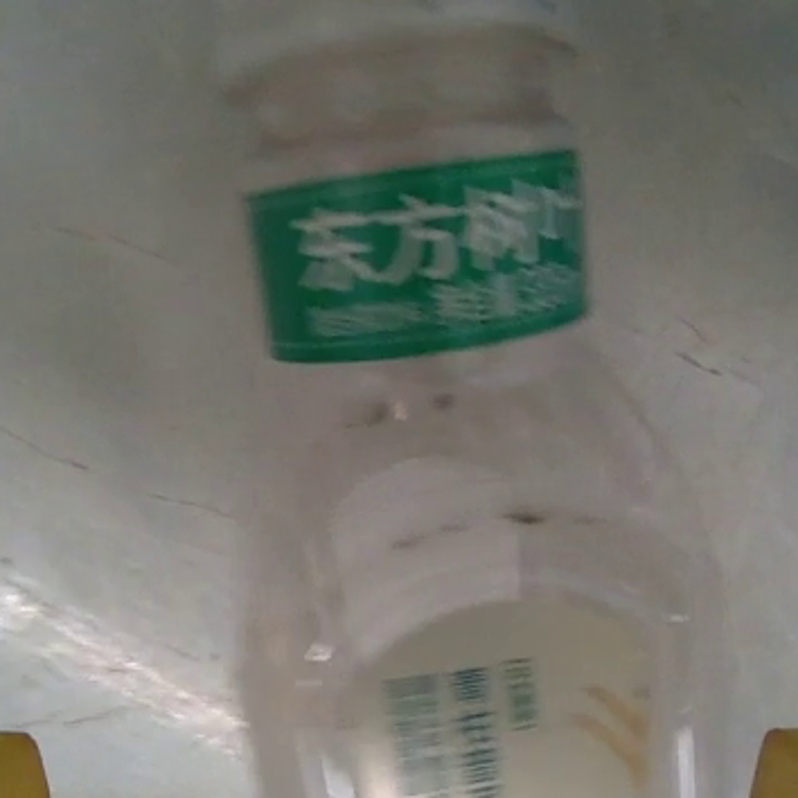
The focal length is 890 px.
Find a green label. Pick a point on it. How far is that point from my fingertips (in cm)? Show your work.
Where the fingertips would meet: at (398, 779), depth ≈ 9.3 cm
Green label: at (427, 260), depth ≈ 9.0 cm
Ahead = object depth - fingertip depth = 9.0 - 9.3 = -0.3 cm
Right of the fingertips ≈ 0.3 cm
Down from the fingertips ≈ -5.4 cm
Distance = sqrt(ahead^2 + right^2 + down^2) = sqrt((-0.3)^2 + 0.3^2 + (-5.4)^2) = 5.4 cm
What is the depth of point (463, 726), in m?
0.092
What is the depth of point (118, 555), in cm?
14.1
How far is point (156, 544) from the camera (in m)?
0.141
